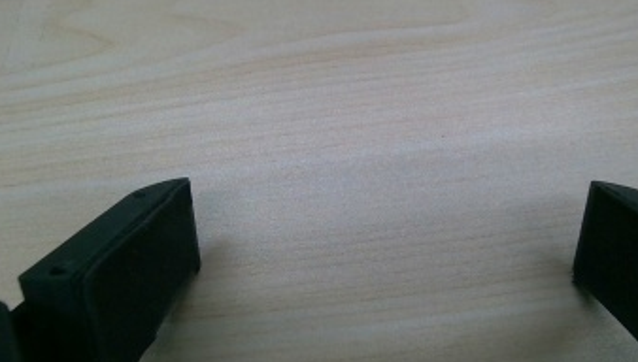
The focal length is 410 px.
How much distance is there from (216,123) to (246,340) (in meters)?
0.061

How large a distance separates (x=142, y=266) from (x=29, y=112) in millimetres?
88

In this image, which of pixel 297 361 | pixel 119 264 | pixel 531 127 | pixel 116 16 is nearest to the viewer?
pixel 119 264

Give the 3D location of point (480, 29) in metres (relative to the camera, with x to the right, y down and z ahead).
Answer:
(0.054, -0.050, 0.131)

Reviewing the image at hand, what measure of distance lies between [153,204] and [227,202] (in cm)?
3.4

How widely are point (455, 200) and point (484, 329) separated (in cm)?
3.2

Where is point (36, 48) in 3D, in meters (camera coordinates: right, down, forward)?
(-0.092, -0.044, 0.140)

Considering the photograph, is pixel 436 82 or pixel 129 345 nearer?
pixel 129 345

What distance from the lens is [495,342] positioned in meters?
0.091

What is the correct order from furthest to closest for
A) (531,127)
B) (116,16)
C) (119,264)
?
(116,16), (531,127), (119,264)

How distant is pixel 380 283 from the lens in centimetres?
9.9

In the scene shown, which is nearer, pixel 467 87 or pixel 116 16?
pixel 467 87

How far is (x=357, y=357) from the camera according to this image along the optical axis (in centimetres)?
9.2

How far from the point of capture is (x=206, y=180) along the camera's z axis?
0.115 meters

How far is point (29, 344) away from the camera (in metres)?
0.061

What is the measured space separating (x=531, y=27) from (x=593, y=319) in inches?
3.66

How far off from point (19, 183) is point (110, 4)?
0.069m

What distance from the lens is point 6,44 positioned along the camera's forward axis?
0.142 m

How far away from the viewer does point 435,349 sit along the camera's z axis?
0.300ft

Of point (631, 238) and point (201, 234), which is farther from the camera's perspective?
point (201, 234)

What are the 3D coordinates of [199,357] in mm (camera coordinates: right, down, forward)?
(-27, 40, 96)

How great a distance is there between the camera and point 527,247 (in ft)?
0.326

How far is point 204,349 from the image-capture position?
9.6 centimetres
